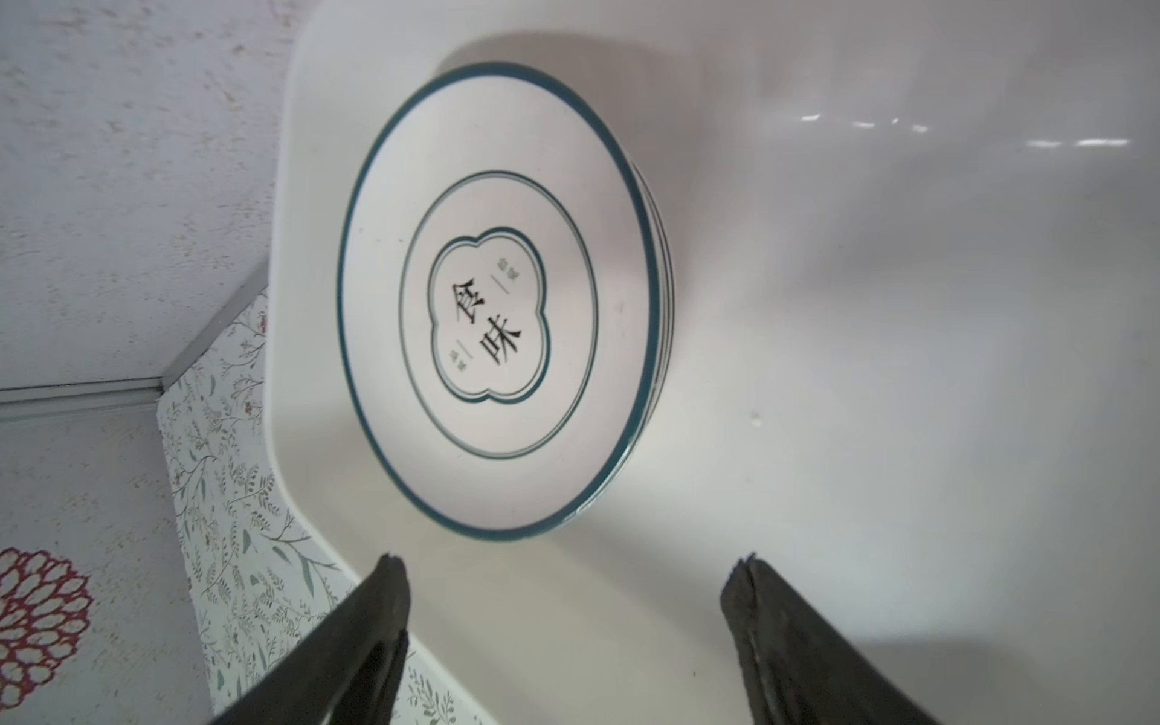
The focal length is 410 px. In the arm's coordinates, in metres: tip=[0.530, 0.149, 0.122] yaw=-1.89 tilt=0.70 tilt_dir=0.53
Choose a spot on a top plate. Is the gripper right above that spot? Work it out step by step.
Top plate: pixel (496, 301)
Going straight down, the gripper lands at: (696, 475)
Offset right in the image ~ -0.076 m
Offset up in the image ~ 0.071 m
Image right, in the arm's axes = (cos(yaw), sin(yaw)) = (cos(-1.89), sin(-1.89)) = (-0.314, -0.949)
Image up, in the arm's axes = (-sin(yaw), cos(yaw)) = (0.949, -0.314)
Move = offset right * image right + offset up * image up = -0.076 * (-0.314, -0.949) + 0.071 * (0.949, -0.314) = (0.091, 0.050) m
New position = tip + move = (0.530, 0.149) + (0.091, 0.050) = (0.621, 0.199) m
Length of the move = sqrt(0.091**2 + 0.050**2) = 0.104 m
Lined up (within 0.02 m)? 0.104 >= 0.02, so no
